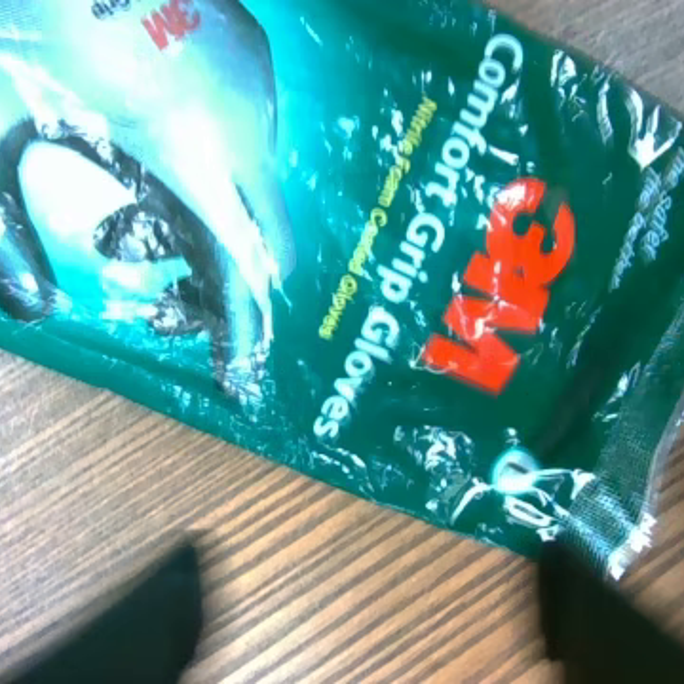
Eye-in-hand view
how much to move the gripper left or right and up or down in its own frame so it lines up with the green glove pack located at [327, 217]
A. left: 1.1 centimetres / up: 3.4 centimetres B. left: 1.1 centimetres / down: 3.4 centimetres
A
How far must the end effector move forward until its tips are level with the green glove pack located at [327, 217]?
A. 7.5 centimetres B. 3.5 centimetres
A
